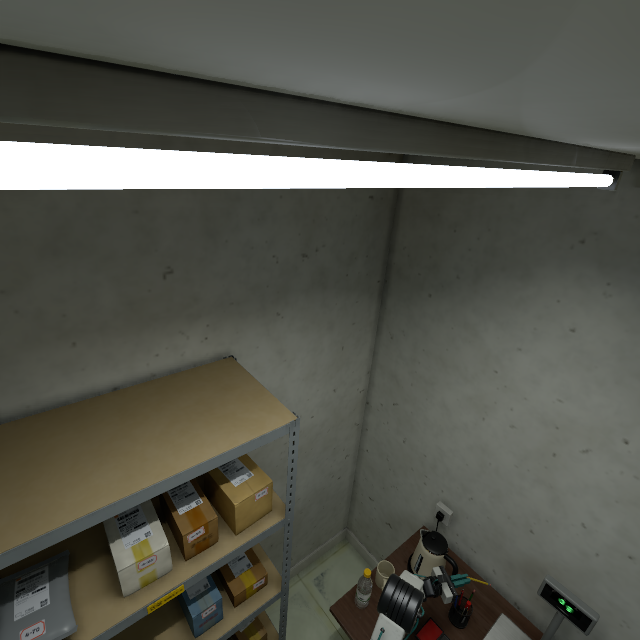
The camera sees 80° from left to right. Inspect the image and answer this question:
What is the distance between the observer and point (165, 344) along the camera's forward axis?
51.43 inches

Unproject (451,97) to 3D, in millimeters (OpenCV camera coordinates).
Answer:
(83, -140, 238)

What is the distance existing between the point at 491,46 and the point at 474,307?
1.576 metres

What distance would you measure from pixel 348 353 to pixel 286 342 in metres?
0.438

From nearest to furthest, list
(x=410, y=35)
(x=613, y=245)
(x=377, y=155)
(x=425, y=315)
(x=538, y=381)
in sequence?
1. (x=410, y=35)
2. (x=613, y=245)
3. (x=538, y=381)
4. (x=377, y=155)
5. (x=425, y=315)

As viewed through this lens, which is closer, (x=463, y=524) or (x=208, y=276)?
(x=208, y=276)

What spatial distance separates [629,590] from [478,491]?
0.577 meters

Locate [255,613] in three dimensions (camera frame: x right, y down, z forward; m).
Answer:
(-0.246, 1.120, 1.443)

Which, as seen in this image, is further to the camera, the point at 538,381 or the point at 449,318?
the point at 449,318

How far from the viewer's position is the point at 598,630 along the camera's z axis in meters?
1.467

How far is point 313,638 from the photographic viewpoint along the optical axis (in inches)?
85.51

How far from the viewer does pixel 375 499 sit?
94.10 inches

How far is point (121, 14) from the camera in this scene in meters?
0.122

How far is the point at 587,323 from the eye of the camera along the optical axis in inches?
50.22

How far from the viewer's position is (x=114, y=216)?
3.491 ft

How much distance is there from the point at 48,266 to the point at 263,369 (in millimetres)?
869

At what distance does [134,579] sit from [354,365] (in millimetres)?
1311

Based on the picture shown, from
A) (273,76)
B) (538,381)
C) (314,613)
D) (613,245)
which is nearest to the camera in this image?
(273,76)

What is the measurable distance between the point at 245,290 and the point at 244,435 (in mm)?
566

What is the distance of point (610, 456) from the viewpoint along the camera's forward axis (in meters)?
1.306

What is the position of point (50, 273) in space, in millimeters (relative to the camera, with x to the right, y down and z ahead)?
(-726, -125, 1018)

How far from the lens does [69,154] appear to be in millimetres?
230

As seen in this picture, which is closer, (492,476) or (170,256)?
(170,256)
